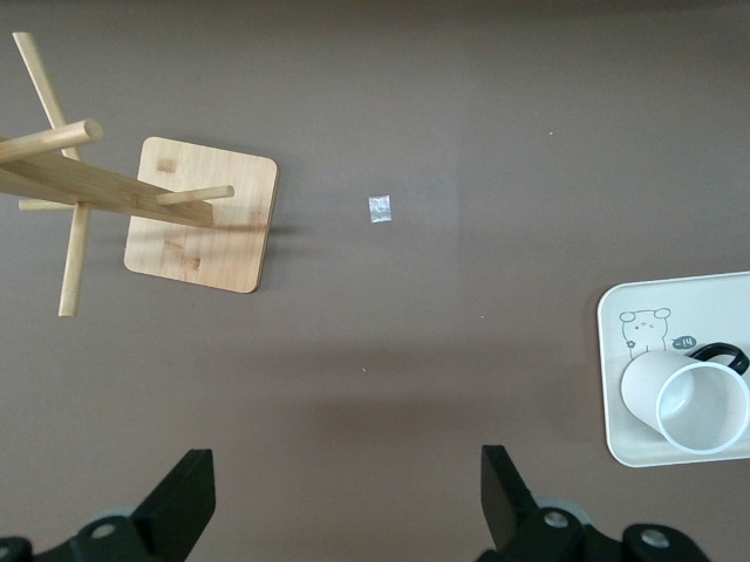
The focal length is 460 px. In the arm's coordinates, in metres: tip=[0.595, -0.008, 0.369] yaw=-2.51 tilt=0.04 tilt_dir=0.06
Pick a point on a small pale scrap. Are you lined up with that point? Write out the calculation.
Small pale scrap: pixel (380, 210)
Going straight down, the gripper lands at: (381, 318)
Error right in the image ≈ 0.000 m
Error up in the image ≈ 0.126 m
Image right, in the arm's axes = (cos(yaw), sin(yaw)) = (cos(-2.51), sin(-2.51)) = (-0.807, -0.590)
Image up, in the arm's axes = (-sin(yaw), cos(yaw)) = (0.590, -0.807)
Move = error right * image right + error up * image up = 0.000 * (-0.807, -0.590) + 0.126 * (0.590, -0.807) = (0.074, -0.102) m
Target = tip + move = (0.595, -0.008) + (0.074, -0.102) = (0.669, -0.110) m
Distance to move = sqrt(0.074^2 + (-0.102)^2) = 0.126 m
Lined up (within 0.02 m)? 0.126 >= 0.02, so no
